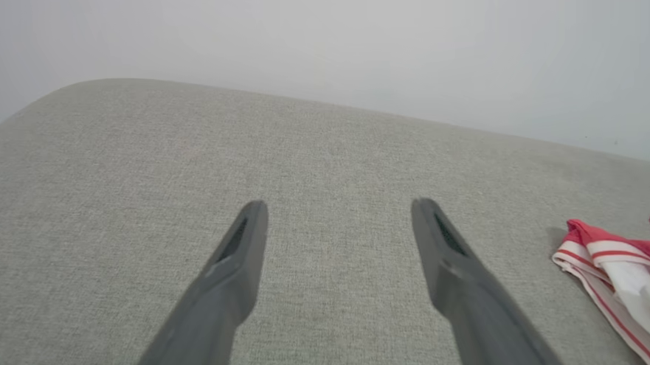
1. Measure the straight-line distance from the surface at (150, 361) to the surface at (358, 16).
The 3D distance between the surface at (150, 361) and the surface at (358, 16) comes to 55.7 centimetres.
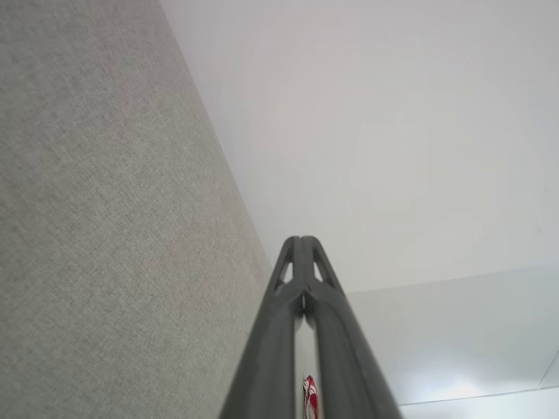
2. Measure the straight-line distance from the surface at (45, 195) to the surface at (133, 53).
The 3D distance between the surface at (45, 195) and the surface at (133, 53) comes to 15.4 centimetres.
